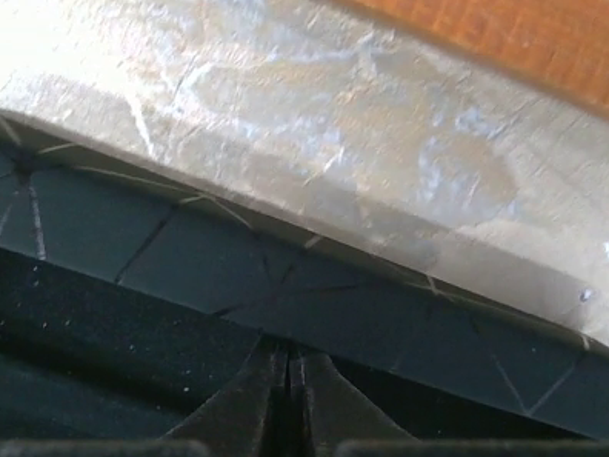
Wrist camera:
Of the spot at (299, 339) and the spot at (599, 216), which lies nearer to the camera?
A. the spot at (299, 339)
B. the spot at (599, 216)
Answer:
A
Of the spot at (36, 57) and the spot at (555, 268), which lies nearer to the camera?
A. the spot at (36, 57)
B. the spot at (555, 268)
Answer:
A
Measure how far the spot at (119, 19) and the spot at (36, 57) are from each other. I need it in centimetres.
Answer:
2.0 cm
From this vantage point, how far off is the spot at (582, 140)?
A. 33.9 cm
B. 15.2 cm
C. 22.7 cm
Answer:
B
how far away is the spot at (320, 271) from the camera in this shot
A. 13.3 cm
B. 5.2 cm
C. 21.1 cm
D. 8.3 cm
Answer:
A
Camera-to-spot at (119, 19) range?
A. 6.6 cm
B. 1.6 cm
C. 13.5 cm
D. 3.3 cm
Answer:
C
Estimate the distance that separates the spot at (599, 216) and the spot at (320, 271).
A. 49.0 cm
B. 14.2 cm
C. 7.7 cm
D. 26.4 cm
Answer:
C
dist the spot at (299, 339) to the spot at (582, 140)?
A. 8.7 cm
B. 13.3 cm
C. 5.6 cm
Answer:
A
